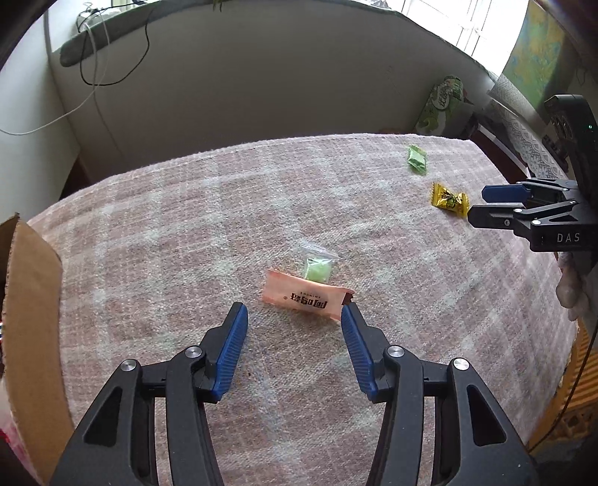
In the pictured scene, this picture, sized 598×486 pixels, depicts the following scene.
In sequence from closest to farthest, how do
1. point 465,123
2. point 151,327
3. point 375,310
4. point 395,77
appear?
point 151,327 → point 375,310 → point 395,77 → point 465,123

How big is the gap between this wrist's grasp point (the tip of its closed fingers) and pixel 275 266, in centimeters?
2.9

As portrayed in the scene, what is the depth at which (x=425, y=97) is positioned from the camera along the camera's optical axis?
1.975ft

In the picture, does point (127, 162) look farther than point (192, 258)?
Yes

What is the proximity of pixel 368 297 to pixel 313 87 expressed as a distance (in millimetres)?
588

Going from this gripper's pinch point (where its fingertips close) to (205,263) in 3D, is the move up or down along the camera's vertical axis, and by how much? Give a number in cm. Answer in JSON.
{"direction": "up", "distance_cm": 2.5}

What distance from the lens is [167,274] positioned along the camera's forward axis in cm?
13.1

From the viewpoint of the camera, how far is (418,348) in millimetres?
125

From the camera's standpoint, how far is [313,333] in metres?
0.125

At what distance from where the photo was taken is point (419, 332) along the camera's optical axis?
0.131m

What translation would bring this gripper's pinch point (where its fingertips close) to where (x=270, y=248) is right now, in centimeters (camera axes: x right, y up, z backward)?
(-1.6, 3.4, -1.9)

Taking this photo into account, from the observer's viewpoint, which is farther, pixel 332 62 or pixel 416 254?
pixel 332 62

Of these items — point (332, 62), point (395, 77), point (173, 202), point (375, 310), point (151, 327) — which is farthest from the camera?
point (395, 77)

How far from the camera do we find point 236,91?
45.0 cm

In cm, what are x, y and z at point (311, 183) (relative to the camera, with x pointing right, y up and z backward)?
(1.4, 5.3, -18.3)

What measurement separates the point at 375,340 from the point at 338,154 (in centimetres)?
17.8

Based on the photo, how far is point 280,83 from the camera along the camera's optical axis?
0.471 metres

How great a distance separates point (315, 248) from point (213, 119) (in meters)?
0.522

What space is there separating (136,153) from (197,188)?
0.502 m

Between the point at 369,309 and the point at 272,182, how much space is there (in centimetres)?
12.0

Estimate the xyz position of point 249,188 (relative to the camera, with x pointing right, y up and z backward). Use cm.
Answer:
(-3.5, 4.6, -17.2)

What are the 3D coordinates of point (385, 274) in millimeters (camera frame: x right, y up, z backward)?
(63, -18, -150)

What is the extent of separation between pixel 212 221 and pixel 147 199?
2.59 inches

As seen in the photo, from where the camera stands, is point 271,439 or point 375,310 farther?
point 375,310

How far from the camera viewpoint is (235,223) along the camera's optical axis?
15.6 cm

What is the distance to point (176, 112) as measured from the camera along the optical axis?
433mm

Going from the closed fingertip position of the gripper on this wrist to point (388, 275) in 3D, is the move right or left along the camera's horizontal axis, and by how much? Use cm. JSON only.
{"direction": "right", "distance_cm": 6.5}
